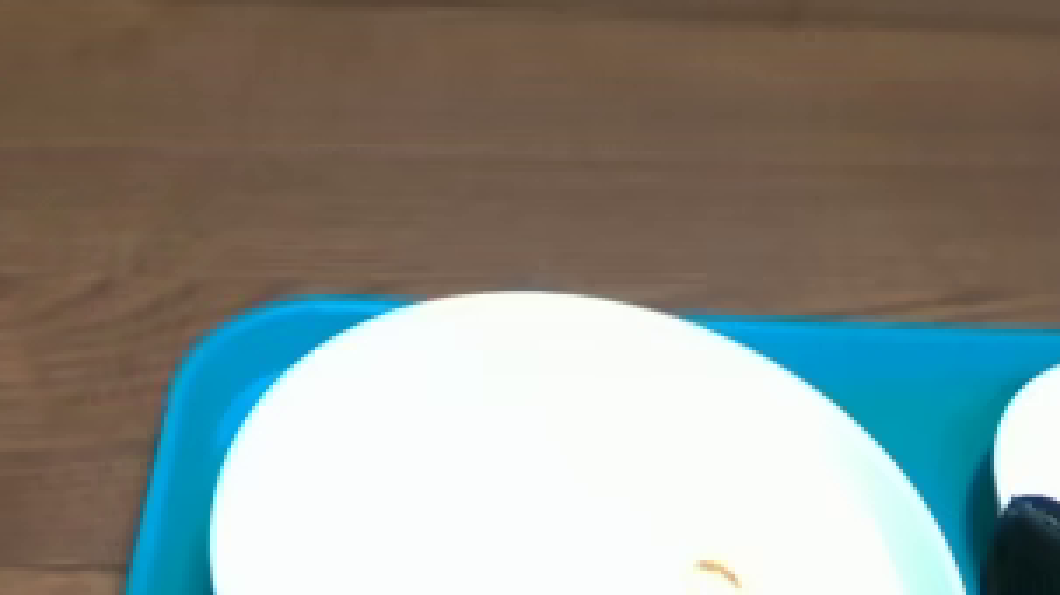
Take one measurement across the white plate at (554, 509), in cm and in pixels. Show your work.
Physical span ≈ 18.3 cm
Edge pixels: (211, 532), (939, 532)
Span in pixels = 939 - 211 = 728 px
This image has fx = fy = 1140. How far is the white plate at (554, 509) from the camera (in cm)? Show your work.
Distance = focal length * physical span / span in pixels = 1140 * 18.3 / 728 = 28.7 cm
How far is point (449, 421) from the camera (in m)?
0.331
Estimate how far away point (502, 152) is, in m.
0.491
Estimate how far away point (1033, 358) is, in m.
0.383
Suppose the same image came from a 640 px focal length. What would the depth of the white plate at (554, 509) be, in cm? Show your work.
Distance = focal length * physical span / span in pixels = 640 * 18.3 / 728 = 16.1 cm
